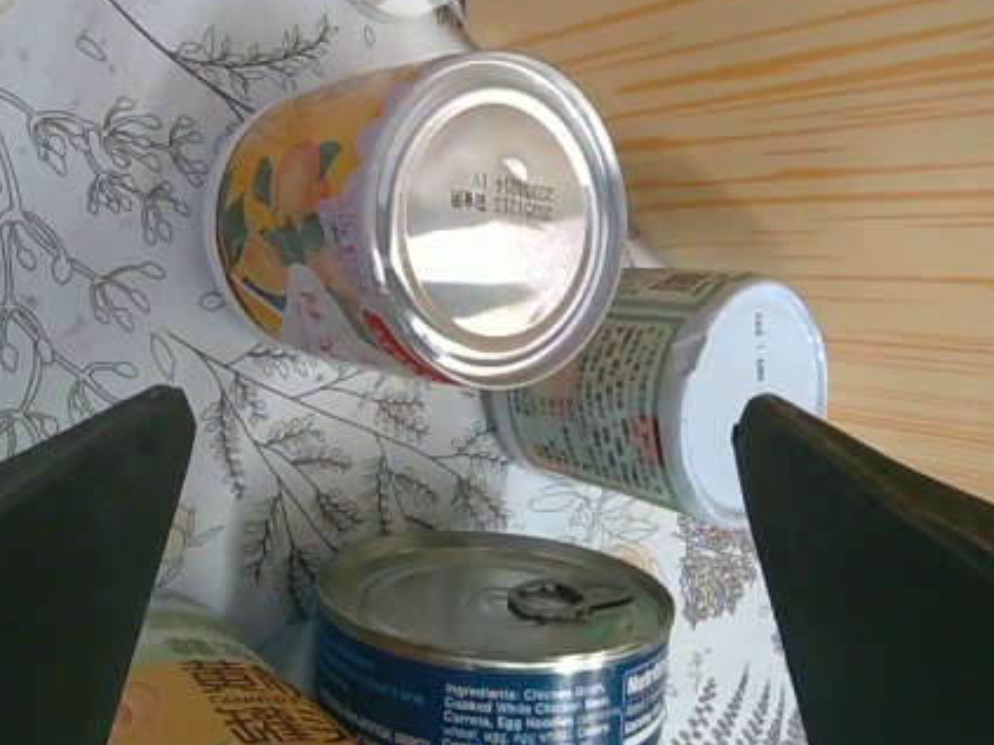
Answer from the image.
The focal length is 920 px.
Which side of the gripper, from the camera's view, would a correct description put the white cap located at (760, 327) on, right or left?
Right

If the right side of the image is trimmed away right up to the gripper, is the white cap located at (760, 327) removed?
Yes

